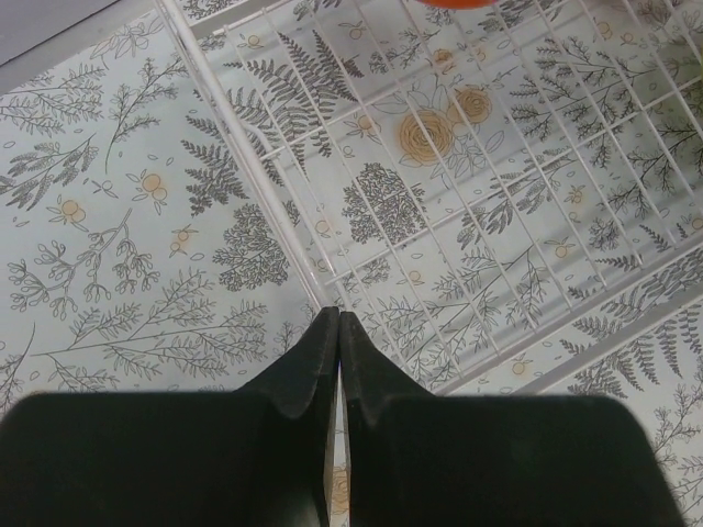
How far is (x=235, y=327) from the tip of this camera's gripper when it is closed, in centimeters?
16.1

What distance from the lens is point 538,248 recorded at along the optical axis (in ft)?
0.996

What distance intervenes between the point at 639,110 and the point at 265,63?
27.7cm

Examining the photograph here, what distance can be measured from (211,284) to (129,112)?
0.442 feet

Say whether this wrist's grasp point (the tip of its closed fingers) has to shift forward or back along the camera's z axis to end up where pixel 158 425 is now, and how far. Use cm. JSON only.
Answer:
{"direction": "back", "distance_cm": 11.7}

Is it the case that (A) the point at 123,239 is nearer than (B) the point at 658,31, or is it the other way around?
(A) the point at 123,239

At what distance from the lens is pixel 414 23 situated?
1.019ft

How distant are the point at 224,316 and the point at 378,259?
112 millimetres

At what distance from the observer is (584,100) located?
1.033 ft

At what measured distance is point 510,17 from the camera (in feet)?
1.039

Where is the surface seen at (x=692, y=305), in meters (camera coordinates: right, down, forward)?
(0.253, 0.028, 0.307)

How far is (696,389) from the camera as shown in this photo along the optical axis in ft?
0.995

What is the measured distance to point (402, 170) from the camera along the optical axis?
0.305 m

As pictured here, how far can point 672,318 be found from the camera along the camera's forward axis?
0.306 m

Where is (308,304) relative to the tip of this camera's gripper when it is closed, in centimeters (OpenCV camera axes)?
(-2.2, 0.7, 14.6)

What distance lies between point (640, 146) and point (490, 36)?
13.7 centimetres

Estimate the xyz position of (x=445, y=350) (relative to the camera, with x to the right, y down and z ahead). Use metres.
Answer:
(0.071, 0.057, 0.297)

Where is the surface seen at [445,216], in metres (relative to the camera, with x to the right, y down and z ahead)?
(0.072, -0.036, 0.302)

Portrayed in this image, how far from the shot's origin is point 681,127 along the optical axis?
31.6 centimetres

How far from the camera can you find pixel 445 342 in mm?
296

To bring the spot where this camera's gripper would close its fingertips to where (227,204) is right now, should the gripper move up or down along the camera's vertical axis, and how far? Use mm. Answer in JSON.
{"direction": "up", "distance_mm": 61}

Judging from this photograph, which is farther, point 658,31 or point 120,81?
point 658,31

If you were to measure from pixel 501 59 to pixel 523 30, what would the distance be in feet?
0.097

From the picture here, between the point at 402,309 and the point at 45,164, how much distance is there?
0.266 meters

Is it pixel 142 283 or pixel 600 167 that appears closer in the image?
pixel 142 283
